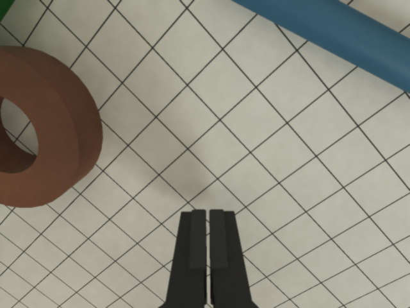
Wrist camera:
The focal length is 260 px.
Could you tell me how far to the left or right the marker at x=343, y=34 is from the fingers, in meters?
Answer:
Right 0.041m
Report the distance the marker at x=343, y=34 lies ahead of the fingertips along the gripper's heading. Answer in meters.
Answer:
0.017m
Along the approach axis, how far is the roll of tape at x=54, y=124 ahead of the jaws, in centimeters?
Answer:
1.5cm
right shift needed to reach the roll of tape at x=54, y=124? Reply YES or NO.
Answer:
NO
